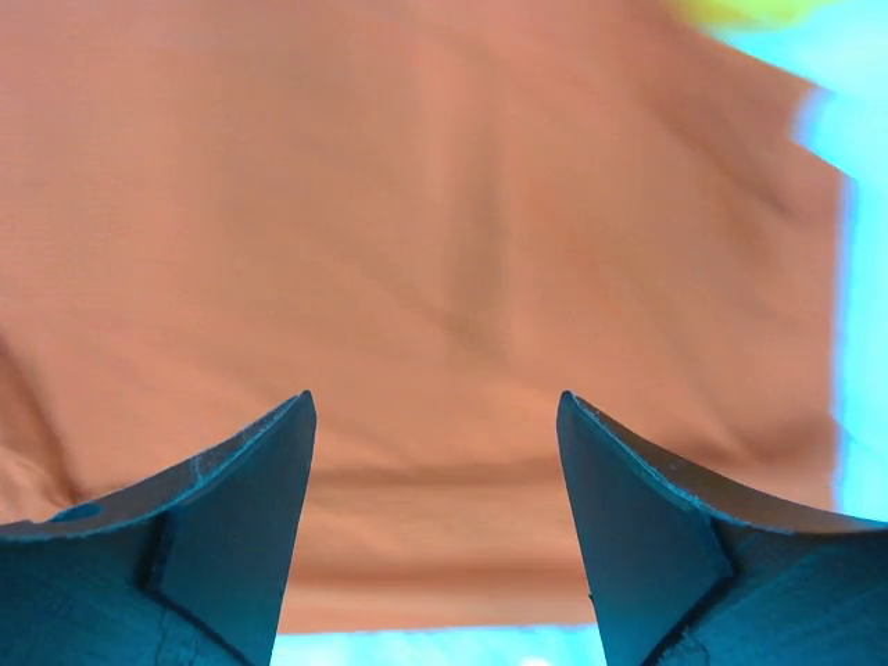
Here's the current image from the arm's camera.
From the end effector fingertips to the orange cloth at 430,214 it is 141 millimeters.
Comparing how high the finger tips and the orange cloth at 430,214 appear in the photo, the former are lower.
